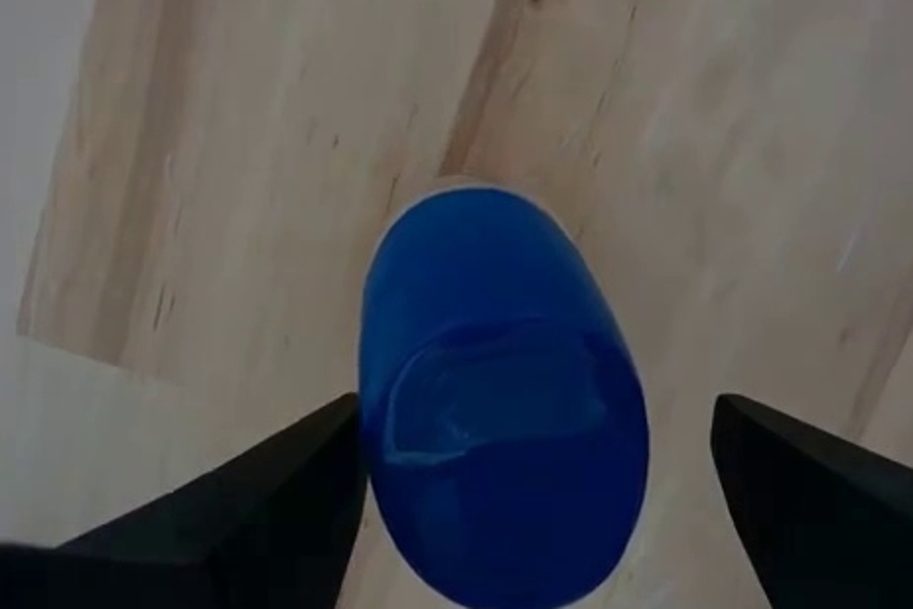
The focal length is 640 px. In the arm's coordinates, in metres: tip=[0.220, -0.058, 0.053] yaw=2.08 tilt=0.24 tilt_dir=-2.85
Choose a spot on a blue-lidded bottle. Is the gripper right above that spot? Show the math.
Blue-lidded bottle: at (503, 412)
Going straight down, the gripper lands at: (552, 429)
Offset right in the picture ≈ -0.009 m
Offset up in the picture ≈ 0.010 m
Picture right, in the arm's axes = (cos(yaw), sin(yaw)) = (cos(2.08), sin(2.08)) = (-0.487, 0.873)
Picture up, in the arm's axes = (-sin(yaw), cos(yaw)) = (-0.873, -0.487)
Move = offset right × picture right + offset up × picture up = -0.009 × (-0.487, 0.873) + 0.010 × (-0.873, -0.487) = (-0.004, -0.013) m
Goal = tip + move = (0.220, -0.058) + (-0.004, -0.013) = (0.216, -0.071) m
Length of the move = √((-0.004)² + (-0.013)²) = 0.014 m
Lined up (within 0.02 m)? 0.014 < 0.02, so yes
